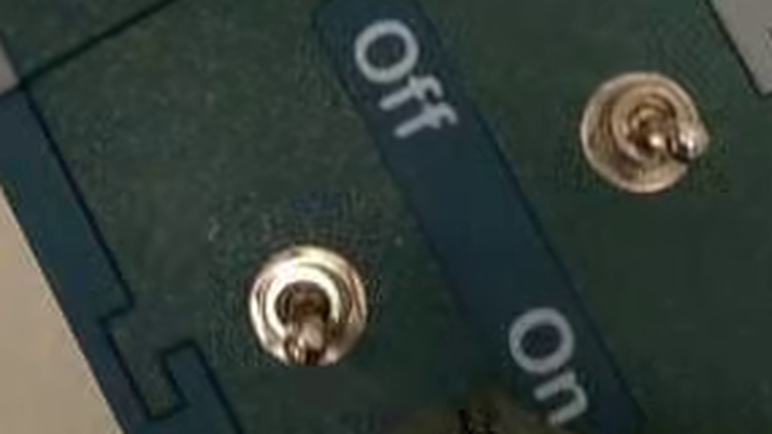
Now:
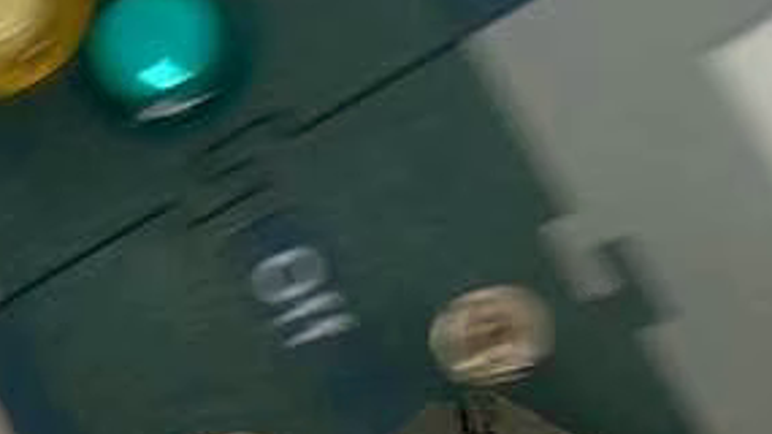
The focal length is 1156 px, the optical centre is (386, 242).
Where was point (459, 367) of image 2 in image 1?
[605, 166]
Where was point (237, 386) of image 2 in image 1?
[320, 187]
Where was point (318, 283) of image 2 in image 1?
[424, 63]
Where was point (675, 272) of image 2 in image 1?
out of view
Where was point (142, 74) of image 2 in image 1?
out of view
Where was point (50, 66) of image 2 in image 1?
out of view
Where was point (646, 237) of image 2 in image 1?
out of view
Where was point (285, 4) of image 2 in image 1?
out of view
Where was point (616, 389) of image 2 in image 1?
out of view
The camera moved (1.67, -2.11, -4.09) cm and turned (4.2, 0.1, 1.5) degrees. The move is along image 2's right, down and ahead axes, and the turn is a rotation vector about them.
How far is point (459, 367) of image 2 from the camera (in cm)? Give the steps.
In image 1: (605, 166)
Lens distortion: small
With the camera's turn undone = (605, 166) rotated by (-4.2, -0.1, -1.5) degrees = (601, 245)
Shift in x = 601 - 459 = 142 px
Pixels from centre = 601 - 386 = 215 px
Depth = (focal length · move right - pixels from centre · move ahead) / shift = (1156 · 1.67 - 215 · (-4.09)) / 142 = (1930.52 - (-879.35)) / 142 = 2809.87 / 142 = 19.8 cm
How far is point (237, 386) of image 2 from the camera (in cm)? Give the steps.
In image 1: (320, 187)
Lens distortion: small
With the camera's turn undone = (320, 187) rotated by (-4.2, -0.1, -1.5) degrees = (318, 274)
Shift in y = 274 - 386 = -112 px
Pixels from centre = 274 - 242 = 32 px
Depth = (focal length · move down - pixels from centre · move ahead) / shift = (1156 · (-2.11) - 32 · (-4.09)) / (-112) = (-2439.16 - (-130.88)) / (-112) = -2308.28 / (-112) = 20.6 cm
